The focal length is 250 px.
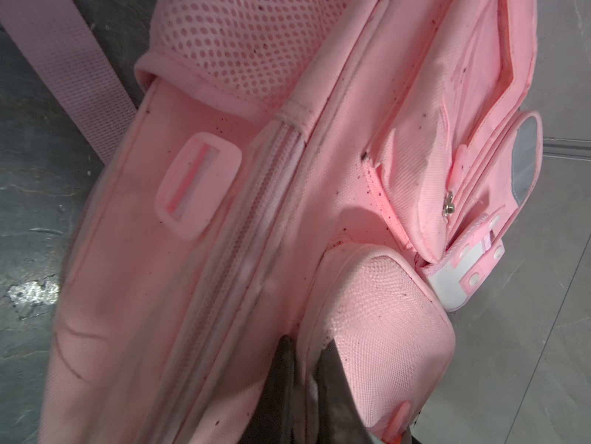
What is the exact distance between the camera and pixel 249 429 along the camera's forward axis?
58mm

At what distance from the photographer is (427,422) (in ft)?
2.312

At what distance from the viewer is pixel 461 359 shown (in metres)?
0.681

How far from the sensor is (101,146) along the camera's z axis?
127 millimetres

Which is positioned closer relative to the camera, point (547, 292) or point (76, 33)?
point (76, 33)

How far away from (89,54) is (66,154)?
0.044 m

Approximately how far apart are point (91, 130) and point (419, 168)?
155mm

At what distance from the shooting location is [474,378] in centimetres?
65.3

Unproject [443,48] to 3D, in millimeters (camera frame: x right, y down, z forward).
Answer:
(58, -63, 91)

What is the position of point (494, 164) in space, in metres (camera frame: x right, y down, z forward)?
(0.163, -0.044, 0.193)

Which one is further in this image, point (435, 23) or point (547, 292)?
point (547, 292)

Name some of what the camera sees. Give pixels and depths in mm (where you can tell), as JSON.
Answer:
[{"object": "pink bag", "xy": [221, 192], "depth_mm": 78}, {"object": "mesh-textured pocket", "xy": [382, 327]}]

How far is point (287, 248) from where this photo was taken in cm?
8.6

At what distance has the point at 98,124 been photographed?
4.87 inches

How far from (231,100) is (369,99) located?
0.047 meters

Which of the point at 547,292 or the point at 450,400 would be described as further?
the point at 450,400

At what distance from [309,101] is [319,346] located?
7.1 cm

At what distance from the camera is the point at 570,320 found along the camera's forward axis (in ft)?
1.829
